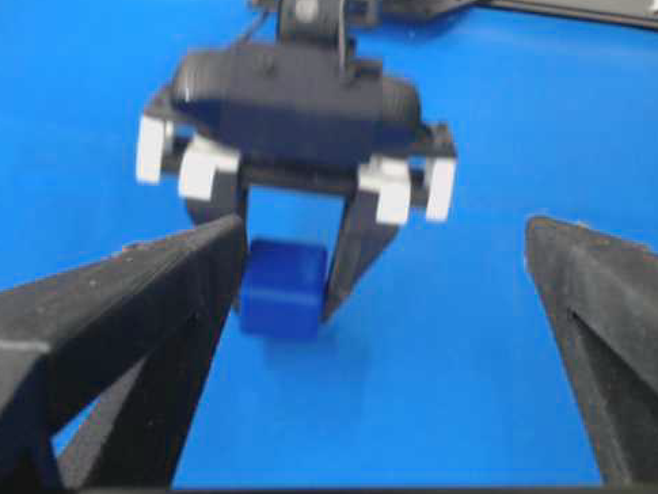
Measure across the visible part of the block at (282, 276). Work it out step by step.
Real span ~ 4.8 cm
Edge pixels: (276, 340), (286, 240)
Span in the image = sqrt((286 - 276)**2 + (340 - 240)**2) = 100 px
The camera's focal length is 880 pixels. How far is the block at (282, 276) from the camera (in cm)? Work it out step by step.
Depth = focal length * real span / span in the image = 880 * 4.8 / 100 = 42.2 cm
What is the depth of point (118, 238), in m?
0.512
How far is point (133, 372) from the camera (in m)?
0.126
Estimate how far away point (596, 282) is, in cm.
12.7
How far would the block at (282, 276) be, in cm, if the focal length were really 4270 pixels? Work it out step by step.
Depth = focal length * real span / span in the image = 4270 * 4.8 / 100 = 205.0 cm
